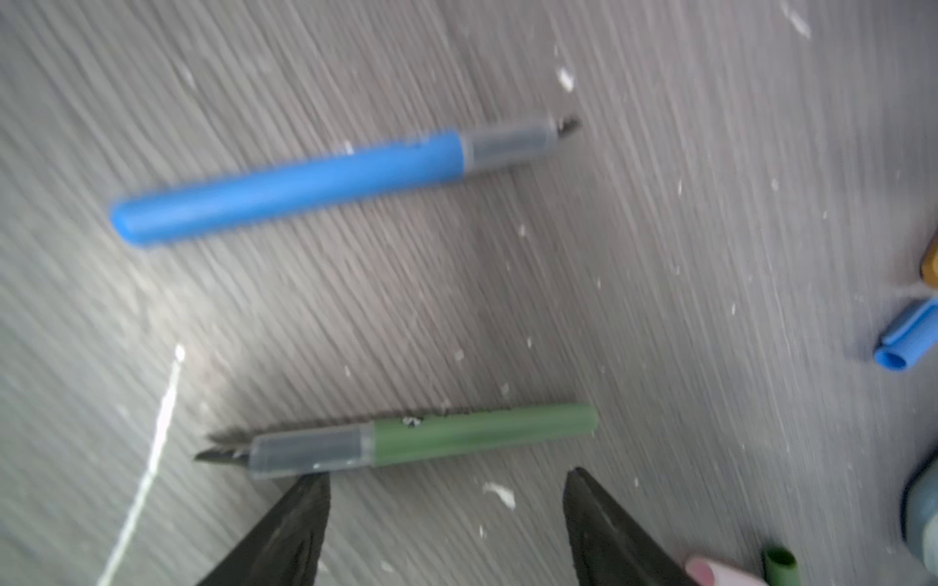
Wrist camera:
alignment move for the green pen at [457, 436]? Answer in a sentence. Move 0.004 metres to the right and 0.002 metres up to align with the green pen at [457, 436].
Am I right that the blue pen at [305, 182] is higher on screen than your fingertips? Yes.
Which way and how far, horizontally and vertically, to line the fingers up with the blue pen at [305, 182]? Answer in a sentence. The move is 0.033 metres to the left and 0.075 metres up.
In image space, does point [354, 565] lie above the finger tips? No.
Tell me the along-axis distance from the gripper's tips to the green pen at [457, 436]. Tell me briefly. Around 0.014 metres to go.
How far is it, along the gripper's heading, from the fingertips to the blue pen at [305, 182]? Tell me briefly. 0.021 metres forward.
